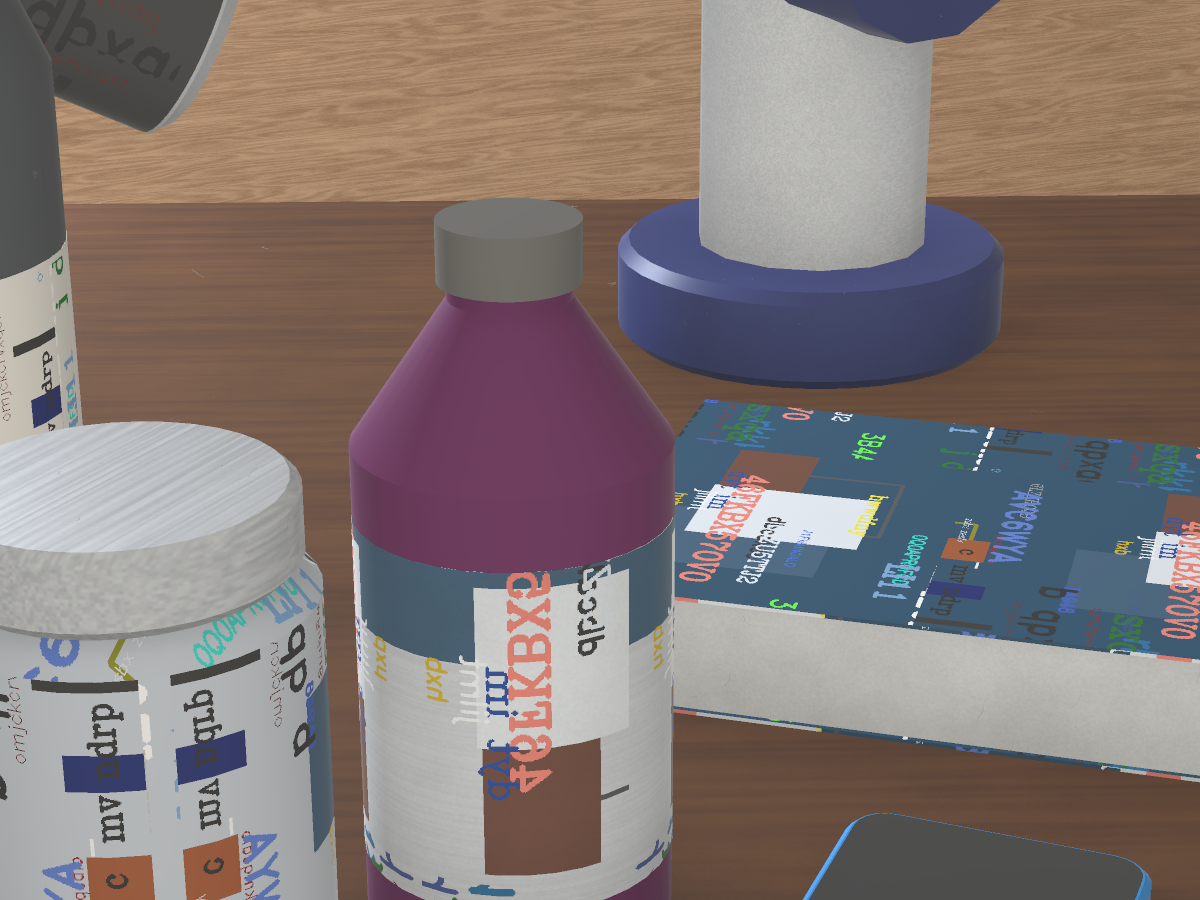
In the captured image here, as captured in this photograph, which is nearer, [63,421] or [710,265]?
[63,421]

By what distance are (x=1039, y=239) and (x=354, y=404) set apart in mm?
329

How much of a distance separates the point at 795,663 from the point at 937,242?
318mm

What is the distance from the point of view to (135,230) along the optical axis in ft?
3.432

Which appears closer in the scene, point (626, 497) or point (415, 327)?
point (626, 497)

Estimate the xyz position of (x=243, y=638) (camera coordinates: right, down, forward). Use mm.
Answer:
(-57, 30, 396)

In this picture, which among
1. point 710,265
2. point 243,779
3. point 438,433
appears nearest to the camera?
point 243,779

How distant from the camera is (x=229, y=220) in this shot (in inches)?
41.73

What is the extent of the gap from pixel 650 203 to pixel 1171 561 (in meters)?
0.476

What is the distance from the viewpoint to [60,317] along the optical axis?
0.502m

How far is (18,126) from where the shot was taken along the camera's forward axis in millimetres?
478

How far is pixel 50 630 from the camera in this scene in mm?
386

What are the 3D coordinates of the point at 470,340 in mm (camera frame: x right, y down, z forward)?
(-26, -22, 494)

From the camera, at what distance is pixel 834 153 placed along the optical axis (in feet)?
2.814

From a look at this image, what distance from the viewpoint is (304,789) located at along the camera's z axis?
16.35 inches

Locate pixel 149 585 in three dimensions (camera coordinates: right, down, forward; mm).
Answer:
(-70, 21, 385)

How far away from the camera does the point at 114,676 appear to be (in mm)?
387

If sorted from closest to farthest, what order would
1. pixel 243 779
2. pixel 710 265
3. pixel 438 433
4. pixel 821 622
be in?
pixel 243 779 < pixel 438 433 < pixel 821 622 < pixel 710 265

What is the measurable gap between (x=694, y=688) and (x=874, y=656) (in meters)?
0.048

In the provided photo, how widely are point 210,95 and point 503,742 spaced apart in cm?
319.2

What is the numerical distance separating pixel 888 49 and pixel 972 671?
0.308 metres

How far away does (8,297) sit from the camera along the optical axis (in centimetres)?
48.4
